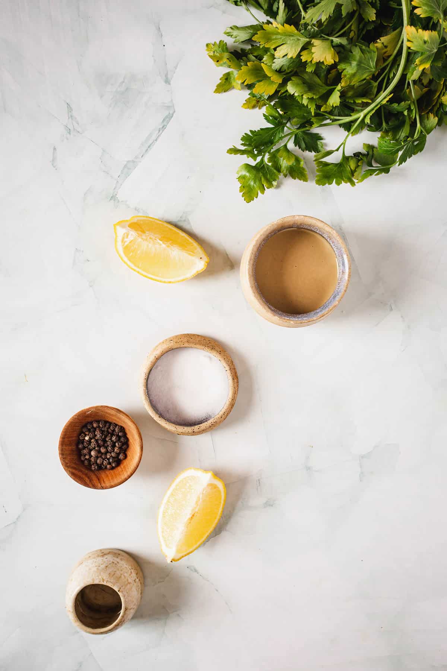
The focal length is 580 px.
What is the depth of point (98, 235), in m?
0.452
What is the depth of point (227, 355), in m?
0.449
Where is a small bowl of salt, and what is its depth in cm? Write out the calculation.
Location: (190, 384)
Endpoints: (188, 333), (191, 434)
Size in the image = √((191 - 188)² + (434 - 333)²) = 101 px
Physical size ≈ 7.7 cm
Depth = focal length · physical size / size in the image = 580 · 7.7 / 101 = 44.2 cm
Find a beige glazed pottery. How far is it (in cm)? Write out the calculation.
Location: (251, 274)
Endpoints: (254, 308), (334, 231)
Size in the image = √((334 - 254)² + (308 - 231)²) = 111 px
Physical size ≈ 8.0 cm
Depth = focal length · physical size / size in the image = 580 · 8.0 / 111 = 41.8 cm
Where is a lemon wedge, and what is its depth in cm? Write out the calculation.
Location: (158, 249)
Endpoints: (114, 232), (204, 268)
Size in the image = √((204 - 114)² + (268 - 232)²) = 97 px
Physical size ≈ 7.2 cm
Depth = focal length · physical size / size in the image = 580 · 7.2 / 97 = 43.1 cm
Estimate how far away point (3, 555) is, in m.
0.463
